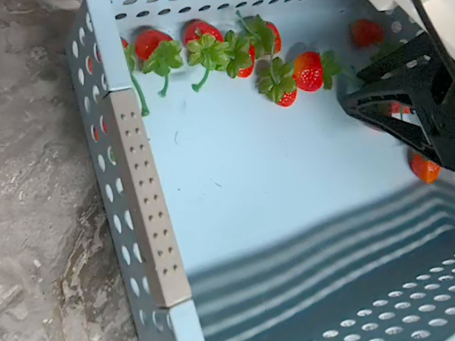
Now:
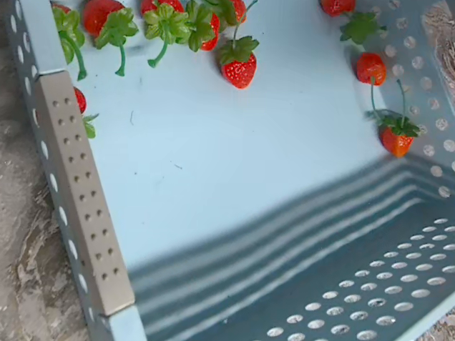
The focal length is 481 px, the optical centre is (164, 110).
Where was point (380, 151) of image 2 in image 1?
[411, 177]
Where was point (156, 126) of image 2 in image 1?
[191, 154]
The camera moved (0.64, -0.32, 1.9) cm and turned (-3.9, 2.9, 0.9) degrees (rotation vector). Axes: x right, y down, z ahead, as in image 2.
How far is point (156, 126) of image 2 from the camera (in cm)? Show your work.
Match in image 1: (191, 154)
Lens distortion: small
With the camera's turn undone = (191, 154) rotated by (3.9, -2.9, -0.9) degrees = (167, 121)
Disparity in x = 167 - 156 = 11 px
Pixels from centre = 167 - 164 = 3 px
Depth = (focal length * move right - pixels from centre * move ahead) / disparity = (481 * 0.64 - 3 * 1.9) / 11 = (307.84 - 5.7) / 11 = 302.14 / 11 = 27.5 cm
